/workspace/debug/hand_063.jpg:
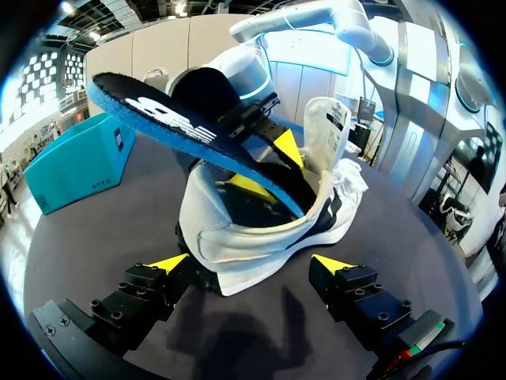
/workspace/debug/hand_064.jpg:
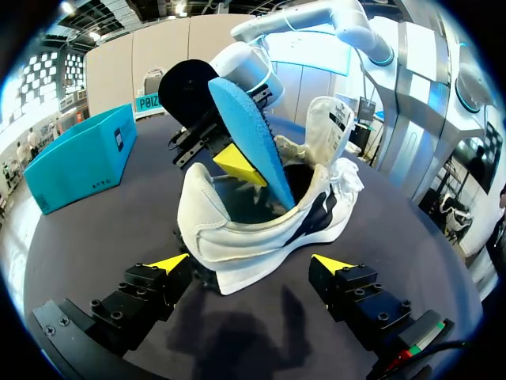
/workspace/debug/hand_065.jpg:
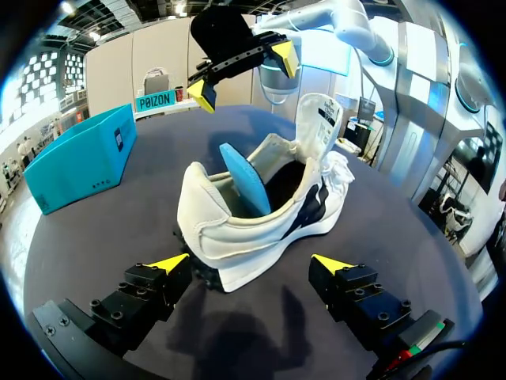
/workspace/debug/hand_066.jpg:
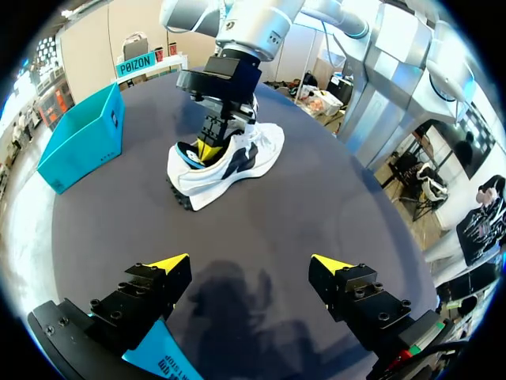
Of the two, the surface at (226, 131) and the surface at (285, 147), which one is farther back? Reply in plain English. The surface at (285, 147) is more distant.
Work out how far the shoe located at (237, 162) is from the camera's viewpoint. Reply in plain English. Looks like 30.1 centimetres.
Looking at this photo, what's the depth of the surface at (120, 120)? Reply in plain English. About 41.1 centimetres.
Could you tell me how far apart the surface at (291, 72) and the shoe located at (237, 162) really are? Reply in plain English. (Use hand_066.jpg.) The distance is about 287.4 centimetres.
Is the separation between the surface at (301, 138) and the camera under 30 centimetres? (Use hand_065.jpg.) yep
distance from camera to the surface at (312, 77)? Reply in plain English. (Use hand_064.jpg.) That's 200.9 centimetres.
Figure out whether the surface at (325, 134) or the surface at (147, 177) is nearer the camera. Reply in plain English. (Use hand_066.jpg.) The surface at (147, 177) is in front.
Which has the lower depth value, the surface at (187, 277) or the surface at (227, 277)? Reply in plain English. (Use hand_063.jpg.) The surface at (187, 277) is closest.
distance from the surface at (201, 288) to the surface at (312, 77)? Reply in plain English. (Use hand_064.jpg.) Approximately 283.7 centimetres.
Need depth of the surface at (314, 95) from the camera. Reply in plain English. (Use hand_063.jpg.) I'd say 224.0 centimetres.
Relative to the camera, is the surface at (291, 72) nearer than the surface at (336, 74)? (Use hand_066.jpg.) nope
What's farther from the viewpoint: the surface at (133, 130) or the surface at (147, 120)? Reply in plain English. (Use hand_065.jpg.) My answer is the surface at (147, 120).
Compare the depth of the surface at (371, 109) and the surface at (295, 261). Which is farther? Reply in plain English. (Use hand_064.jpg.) The surface at (371, 109).
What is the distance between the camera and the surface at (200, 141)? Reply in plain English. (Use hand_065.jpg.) It's roughly 44.5 centimetres from the lens.
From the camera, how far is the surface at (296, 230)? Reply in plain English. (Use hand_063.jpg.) Maybe 13.1 centimetres.
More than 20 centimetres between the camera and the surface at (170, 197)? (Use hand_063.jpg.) yep
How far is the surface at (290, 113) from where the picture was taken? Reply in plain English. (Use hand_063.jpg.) Roughly 235.8 centimetres from the viewpoint.
